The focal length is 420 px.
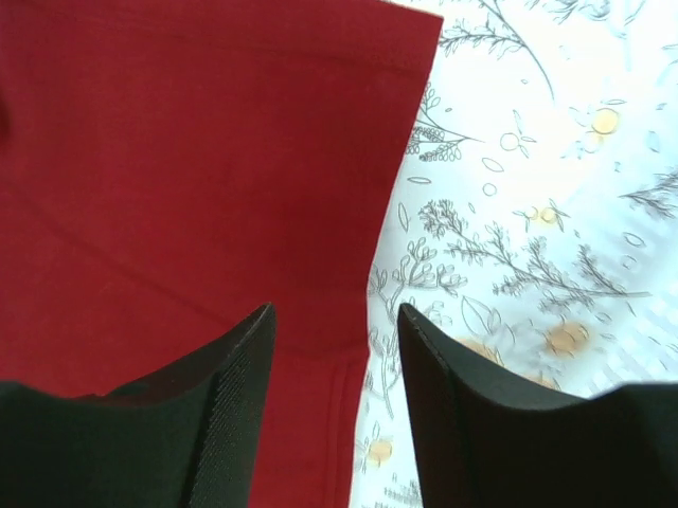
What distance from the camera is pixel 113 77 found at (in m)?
0.184

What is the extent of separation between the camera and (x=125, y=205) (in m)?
0.201

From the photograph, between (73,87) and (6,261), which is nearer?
(73,87)

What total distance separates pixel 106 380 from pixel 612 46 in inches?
11.70

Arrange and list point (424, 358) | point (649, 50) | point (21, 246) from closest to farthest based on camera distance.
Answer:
point (424, 358) < point (649, 50) < point (21, 246)

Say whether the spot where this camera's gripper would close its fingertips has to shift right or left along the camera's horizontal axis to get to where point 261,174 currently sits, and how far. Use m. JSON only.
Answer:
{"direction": "left", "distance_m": 0.035}

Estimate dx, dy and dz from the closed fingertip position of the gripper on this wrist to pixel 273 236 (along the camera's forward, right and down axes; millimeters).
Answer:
(54, -30, -30)

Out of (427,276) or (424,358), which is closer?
(424,358)

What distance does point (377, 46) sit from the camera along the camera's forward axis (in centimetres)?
17.8

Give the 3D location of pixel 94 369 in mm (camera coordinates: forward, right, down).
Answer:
(227, -135, 61)

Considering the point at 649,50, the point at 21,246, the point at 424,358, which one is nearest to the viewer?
the point at 424,358

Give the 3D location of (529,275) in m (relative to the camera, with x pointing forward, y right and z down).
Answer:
(0.205, 0.094, 0.008)

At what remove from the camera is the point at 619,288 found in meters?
0.205

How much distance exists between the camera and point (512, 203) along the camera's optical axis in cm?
19.5

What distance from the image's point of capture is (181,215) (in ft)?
0.660

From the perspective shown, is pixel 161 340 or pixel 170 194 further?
pixel 161 340

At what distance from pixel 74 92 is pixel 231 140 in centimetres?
7.3

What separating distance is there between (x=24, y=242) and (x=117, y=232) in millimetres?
48

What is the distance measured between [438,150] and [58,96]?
0.174 meters

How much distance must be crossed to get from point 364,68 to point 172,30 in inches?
3.35

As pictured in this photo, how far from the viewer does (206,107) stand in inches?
7.36

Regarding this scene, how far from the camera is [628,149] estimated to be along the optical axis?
186 mm

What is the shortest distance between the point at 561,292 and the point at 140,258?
212mm

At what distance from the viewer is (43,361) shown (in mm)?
226

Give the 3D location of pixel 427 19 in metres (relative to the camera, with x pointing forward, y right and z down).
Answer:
(0.174, 0.037, -0.101)

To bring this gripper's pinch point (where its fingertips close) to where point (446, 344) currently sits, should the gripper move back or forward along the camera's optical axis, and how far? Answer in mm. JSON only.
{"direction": "back", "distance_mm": 45}

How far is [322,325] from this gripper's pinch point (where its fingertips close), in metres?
0.067
